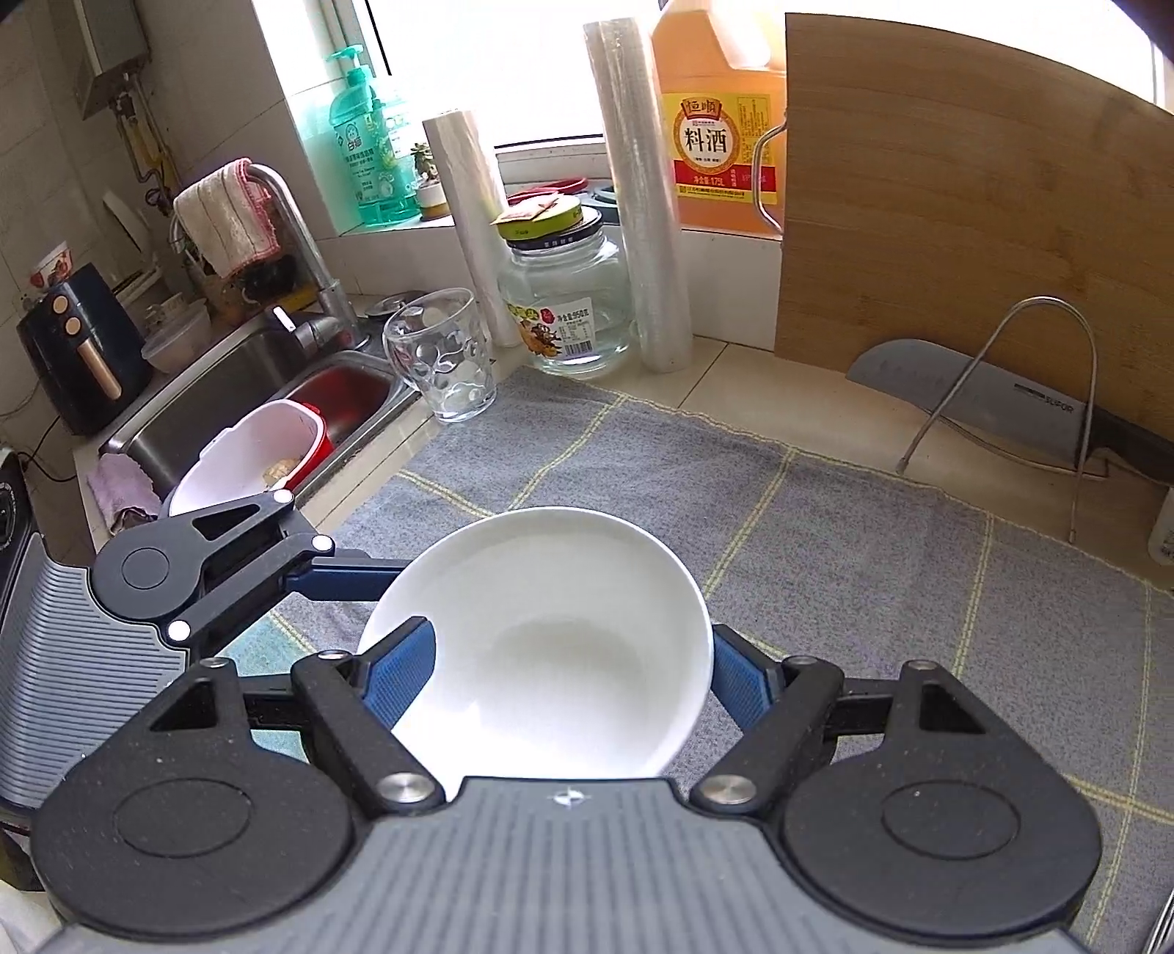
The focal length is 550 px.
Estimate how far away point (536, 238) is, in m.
0.399
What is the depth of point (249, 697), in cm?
8.0
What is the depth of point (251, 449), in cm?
59.3
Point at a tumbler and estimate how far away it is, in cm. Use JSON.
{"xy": [440, 352], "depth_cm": 42.1}
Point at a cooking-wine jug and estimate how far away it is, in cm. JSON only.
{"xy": [715, 117], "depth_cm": 33.4}
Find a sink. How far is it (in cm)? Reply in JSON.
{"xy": [242, 389], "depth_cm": 86.7}
